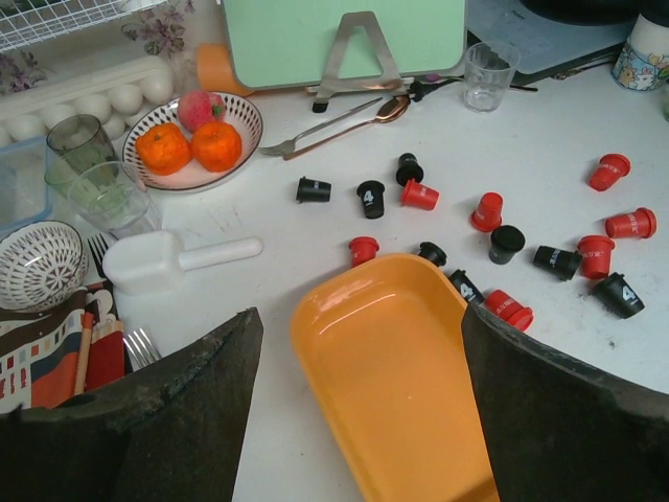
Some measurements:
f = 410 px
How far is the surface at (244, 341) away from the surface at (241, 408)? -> roughly 1.9 cm
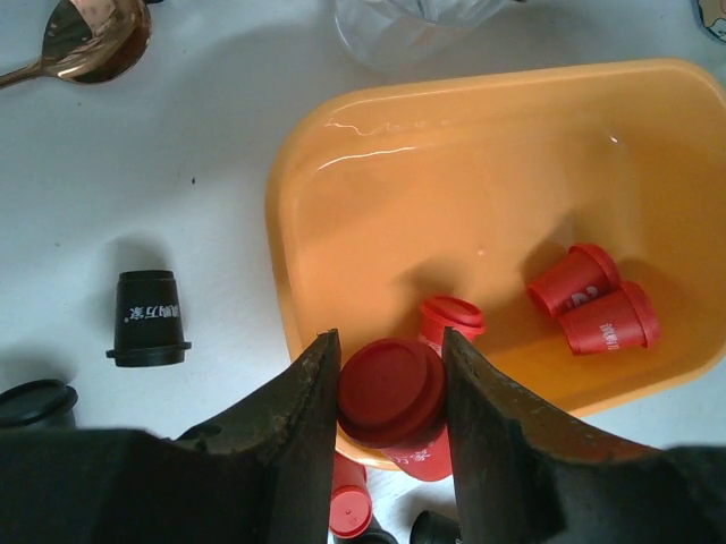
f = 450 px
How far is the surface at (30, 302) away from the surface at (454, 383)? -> roughly 20.3 cm
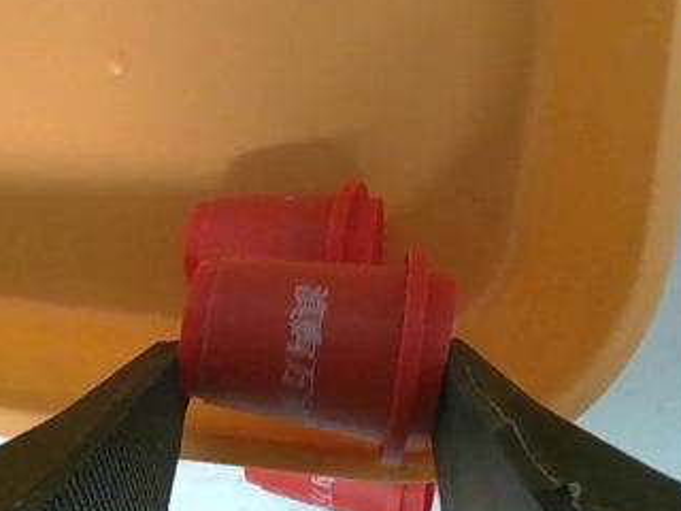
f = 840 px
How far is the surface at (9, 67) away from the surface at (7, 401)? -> roughly 9.9 cm
